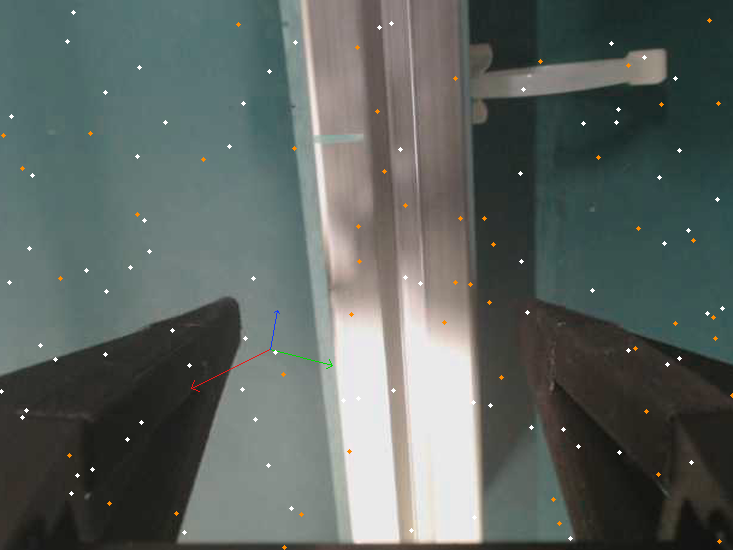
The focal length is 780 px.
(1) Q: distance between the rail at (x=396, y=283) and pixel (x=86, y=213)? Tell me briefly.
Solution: Approximately 3.9 inches.
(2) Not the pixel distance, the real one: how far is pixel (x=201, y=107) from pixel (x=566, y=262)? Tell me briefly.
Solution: Roughly 4.2 inches.
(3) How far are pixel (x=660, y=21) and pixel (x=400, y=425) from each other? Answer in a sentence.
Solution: That's roughly 4.6 inches.
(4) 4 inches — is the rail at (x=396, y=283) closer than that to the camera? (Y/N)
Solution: N
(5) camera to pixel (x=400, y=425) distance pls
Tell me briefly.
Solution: Approximately 6.9 inches.
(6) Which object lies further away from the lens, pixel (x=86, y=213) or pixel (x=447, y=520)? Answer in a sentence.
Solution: Pixel (x=86, y=213) is more distant.
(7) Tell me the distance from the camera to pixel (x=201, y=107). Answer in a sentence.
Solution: I'd estimate 8.0 inches.
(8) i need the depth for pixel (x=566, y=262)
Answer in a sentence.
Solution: I'd estimate 8.5 inches.
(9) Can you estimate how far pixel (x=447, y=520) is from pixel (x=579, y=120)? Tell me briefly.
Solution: About 4.2 inches.
